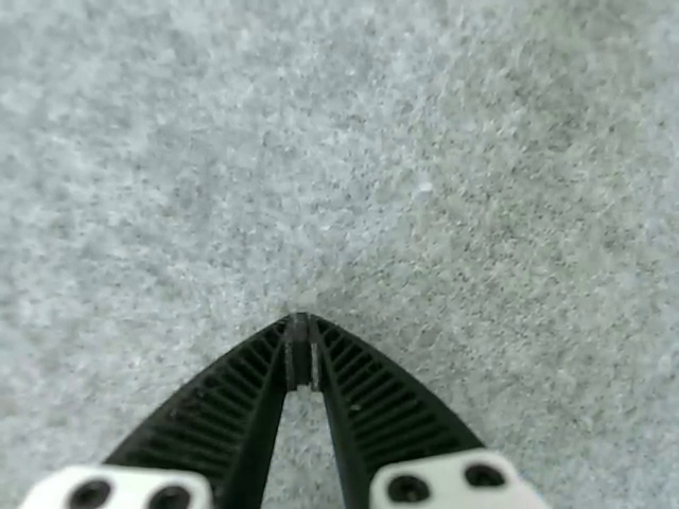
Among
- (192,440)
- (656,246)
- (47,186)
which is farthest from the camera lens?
(656,246)

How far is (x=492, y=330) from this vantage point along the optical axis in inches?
5.25

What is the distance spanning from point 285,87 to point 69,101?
48 millimetres

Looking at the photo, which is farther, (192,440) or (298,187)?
(298,187)

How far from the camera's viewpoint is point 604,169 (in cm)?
12.9

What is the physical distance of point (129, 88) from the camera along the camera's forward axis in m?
0.108

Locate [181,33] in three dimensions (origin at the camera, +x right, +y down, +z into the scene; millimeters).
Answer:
(-32, -48, 107)

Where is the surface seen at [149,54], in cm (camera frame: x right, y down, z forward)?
(-3.9, -4.3, 10.7)

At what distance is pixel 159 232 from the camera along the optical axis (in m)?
0.115

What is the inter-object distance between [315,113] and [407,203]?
0.105 feet

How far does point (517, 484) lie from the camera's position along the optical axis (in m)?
0.073

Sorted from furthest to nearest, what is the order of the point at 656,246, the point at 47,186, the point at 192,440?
the point at 656,246
the point at 47,186
the point at 192,440

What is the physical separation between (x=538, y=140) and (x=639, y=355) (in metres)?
0.073

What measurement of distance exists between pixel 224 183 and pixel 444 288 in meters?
0.063

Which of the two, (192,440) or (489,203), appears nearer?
(192,440)

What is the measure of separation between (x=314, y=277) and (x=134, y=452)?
57 millimetres

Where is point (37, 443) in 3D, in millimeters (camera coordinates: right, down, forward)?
(-72, 48, 120)

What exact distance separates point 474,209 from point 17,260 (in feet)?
0.365

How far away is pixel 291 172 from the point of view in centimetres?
11.7

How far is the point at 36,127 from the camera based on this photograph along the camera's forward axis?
10.6 cm

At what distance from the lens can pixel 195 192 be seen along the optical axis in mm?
114

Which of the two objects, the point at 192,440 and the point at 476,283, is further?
the point at 476,283

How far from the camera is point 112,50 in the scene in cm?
10.6
